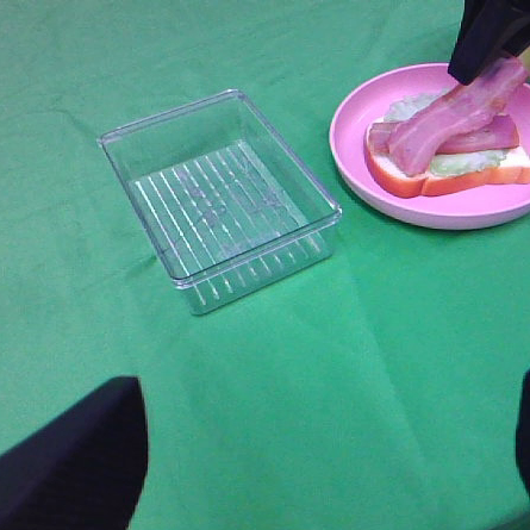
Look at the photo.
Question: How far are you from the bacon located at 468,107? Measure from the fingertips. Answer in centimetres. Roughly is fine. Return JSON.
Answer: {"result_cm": 41}

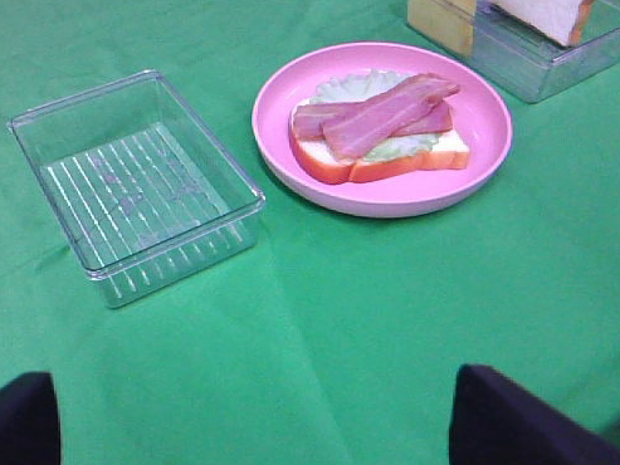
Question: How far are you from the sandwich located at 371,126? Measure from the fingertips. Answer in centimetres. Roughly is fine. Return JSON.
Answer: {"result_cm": 42}

